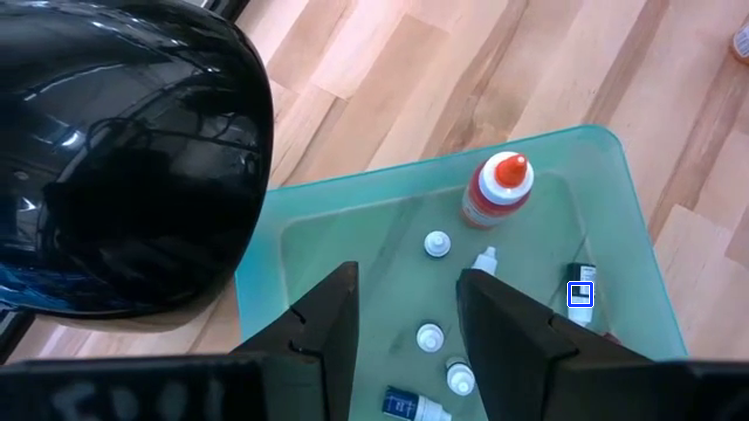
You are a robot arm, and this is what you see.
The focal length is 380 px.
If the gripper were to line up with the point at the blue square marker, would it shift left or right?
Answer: Right
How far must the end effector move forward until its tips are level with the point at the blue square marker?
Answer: 5in
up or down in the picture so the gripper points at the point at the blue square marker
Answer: Down
